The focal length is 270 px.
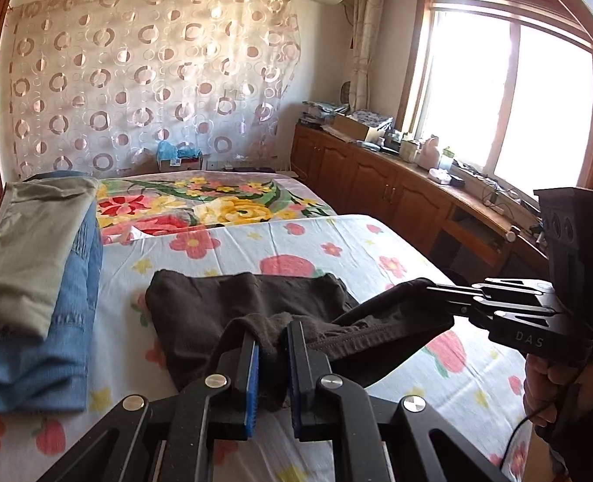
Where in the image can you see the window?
[512, 102]

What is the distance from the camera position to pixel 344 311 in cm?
27.0

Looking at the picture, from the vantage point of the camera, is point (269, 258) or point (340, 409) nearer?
point (340, 409)

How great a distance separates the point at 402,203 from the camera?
1.42 meters

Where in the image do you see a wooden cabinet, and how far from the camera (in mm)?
(390, 186), 1470 mm

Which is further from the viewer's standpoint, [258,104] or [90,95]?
[258,104]

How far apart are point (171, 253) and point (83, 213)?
0.409ft

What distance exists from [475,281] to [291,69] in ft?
6.23

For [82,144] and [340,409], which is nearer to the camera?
[340,409]

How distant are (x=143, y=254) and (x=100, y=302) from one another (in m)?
0.09

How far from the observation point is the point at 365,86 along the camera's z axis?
5.852ft

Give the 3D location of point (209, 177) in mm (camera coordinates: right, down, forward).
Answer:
(-423, -317, 1259)

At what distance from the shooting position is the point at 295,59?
1.75 m

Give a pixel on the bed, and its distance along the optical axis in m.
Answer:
(324, 251), 0.388 m

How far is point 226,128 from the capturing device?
181.6 centimetres

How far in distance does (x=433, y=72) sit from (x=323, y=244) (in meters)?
1.88

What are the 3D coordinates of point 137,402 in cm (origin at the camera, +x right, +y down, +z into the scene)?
(-4.5, 4.6, 5.7)

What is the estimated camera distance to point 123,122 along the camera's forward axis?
1409mm

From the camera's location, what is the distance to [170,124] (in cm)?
161.2

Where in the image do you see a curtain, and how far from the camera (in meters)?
[149,85], 1.382 meters

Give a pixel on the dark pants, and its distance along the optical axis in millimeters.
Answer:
(211,316), 218 millimeters

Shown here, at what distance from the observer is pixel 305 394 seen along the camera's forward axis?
2.70 inches
